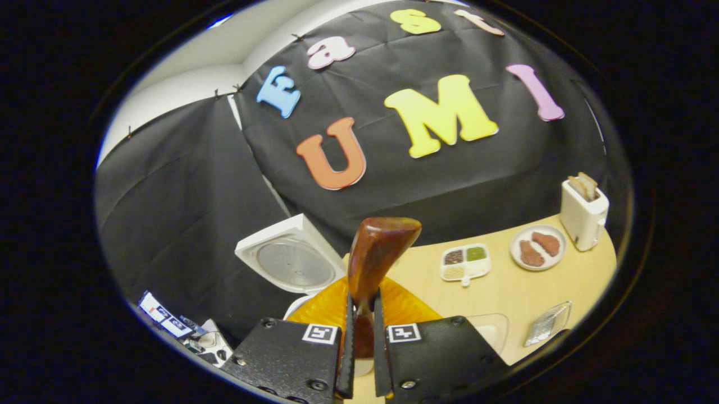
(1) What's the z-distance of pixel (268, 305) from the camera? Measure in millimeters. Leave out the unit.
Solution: 883
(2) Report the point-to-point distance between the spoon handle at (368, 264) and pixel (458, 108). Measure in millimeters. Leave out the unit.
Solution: 693
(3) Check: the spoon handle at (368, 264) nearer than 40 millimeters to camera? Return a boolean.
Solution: False
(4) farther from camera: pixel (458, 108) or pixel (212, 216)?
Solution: pixel (212, 216)
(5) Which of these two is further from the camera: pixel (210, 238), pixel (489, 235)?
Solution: pixel (210, 238)
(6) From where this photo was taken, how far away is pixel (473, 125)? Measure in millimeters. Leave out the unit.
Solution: 494
